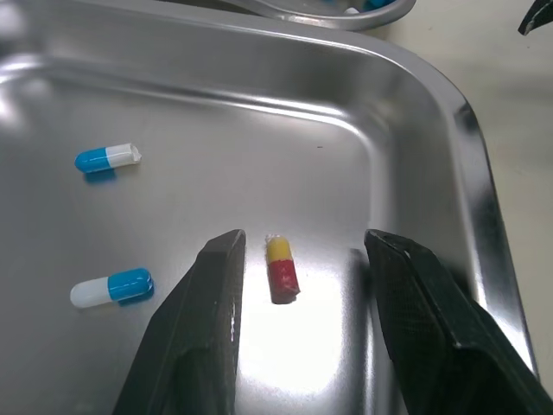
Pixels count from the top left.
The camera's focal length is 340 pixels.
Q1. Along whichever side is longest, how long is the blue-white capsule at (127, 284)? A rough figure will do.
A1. approx. 1 inch

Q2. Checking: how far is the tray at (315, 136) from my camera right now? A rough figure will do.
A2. approx. 5 inches

